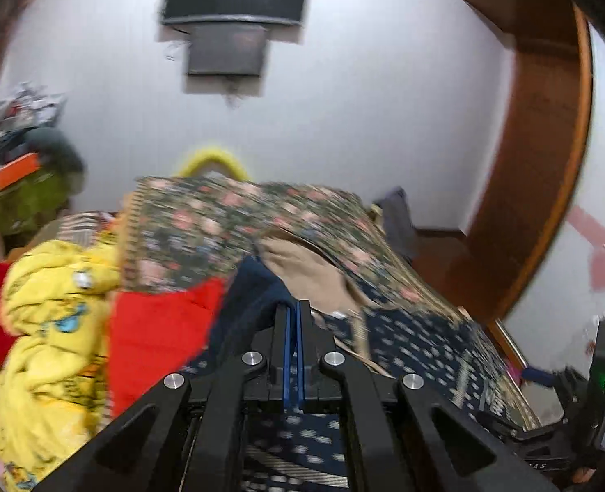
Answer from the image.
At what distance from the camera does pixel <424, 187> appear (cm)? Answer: approximately 168.4 centimeters
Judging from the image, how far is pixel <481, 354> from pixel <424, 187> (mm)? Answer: approximately 1578 millimeters
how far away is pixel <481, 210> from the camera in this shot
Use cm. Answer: approximately 177.4 centimeters
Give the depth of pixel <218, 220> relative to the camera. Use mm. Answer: approximately 583 millimeters
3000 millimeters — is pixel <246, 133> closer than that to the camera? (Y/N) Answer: Y
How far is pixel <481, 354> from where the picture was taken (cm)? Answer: approximately 35.7 centimeters
